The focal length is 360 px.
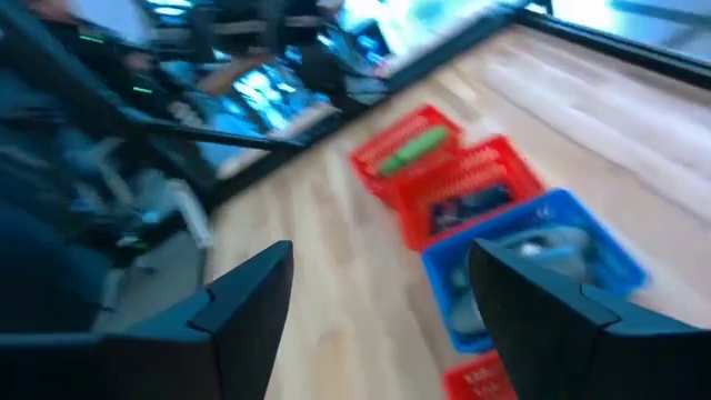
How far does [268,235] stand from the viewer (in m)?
0.63

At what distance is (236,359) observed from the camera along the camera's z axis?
66mm

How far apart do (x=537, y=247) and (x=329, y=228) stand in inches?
12.72

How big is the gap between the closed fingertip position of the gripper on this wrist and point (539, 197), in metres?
0.29

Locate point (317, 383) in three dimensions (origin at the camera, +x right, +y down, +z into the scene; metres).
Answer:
(-0.043, 0.203, 0.397)

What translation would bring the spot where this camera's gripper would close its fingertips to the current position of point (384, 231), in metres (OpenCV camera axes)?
(0.029, 0.024, 0.388)

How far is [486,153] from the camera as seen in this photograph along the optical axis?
0.44 m

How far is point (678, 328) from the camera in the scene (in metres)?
0.06

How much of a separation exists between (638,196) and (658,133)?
9.2cm

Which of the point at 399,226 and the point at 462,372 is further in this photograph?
the point at 399,226

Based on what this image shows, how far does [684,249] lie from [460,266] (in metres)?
0.19

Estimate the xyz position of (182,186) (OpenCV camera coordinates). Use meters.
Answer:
(-0.354, -0.029, 0.734)

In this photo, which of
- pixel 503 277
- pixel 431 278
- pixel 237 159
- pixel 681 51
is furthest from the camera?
pixel 237 159

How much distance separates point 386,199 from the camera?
49.9 cm

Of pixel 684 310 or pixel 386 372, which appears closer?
pixel 684 310

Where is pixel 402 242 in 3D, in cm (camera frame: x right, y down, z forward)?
(6.1, 5.5, 47.0)

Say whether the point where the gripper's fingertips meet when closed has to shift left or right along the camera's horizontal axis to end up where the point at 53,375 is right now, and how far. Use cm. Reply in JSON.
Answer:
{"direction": "left", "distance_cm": 4.0}

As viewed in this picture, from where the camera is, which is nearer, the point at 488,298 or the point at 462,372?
the point at 488,298

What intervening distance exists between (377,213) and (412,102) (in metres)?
0.26

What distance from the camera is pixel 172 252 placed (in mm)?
752

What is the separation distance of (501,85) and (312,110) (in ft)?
1.30

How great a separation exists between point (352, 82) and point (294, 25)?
0.520 feet

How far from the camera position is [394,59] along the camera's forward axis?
29.89 inches

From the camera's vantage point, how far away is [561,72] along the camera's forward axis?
0.53 meters

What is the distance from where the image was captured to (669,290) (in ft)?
0.98

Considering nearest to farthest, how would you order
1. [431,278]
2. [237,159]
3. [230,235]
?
[431,278] → [230,235] → [237,159]

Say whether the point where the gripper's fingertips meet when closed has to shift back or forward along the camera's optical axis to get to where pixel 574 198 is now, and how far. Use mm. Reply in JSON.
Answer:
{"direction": "forward", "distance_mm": 218}
